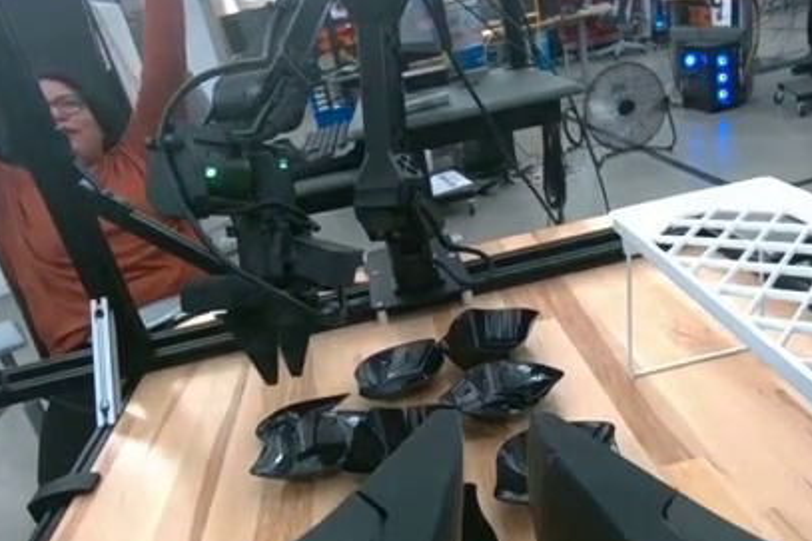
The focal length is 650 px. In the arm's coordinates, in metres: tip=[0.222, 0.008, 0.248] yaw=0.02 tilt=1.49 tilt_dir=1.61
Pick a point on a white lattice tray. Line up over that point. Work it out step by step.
White lattice tray: at (781, 260)
Going straight down, the gripper lands: below the picture
Error right in the picture ≈ 0.186 m
Error up in the picture ≈ 0.289 m
Picture right, in the arm's axes = (cos(yaw), sin(yaw)) = (cos(0.02), sin(0.02)) = (1.000, 0.020)
Picture up, in the arm's axes = (-sin(yaw), cos(yaw)) = (-0.020, 1.000)
Move = error right × picture right + error up × picture up = 0.186 × (1.000, 0.020) + 0.289 × (-0.020, 1.000) = (0.180, 0.293) m
Goal = tip + move = (0.222, 0.008) + (0.180, 0.293) = (0.402, 0.301) m
Distance to move = √(0.180² + 0.293²) = 0.344 m
Lined up before moving (within 0.02 m)? 0.344 ≥ 0.02, so no
